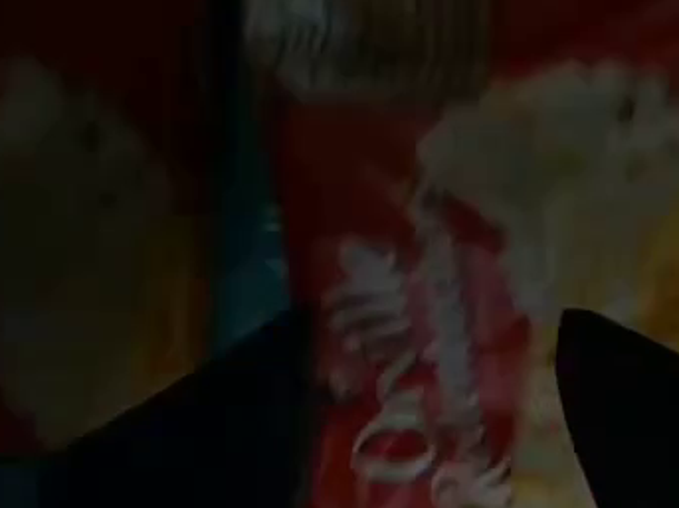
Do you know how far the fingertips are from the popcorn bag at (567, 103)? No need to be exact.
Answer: 4 cm
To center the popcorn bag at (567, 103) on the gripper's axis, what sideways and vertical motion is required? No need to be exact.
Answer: right 2 cm, then up 4 cm
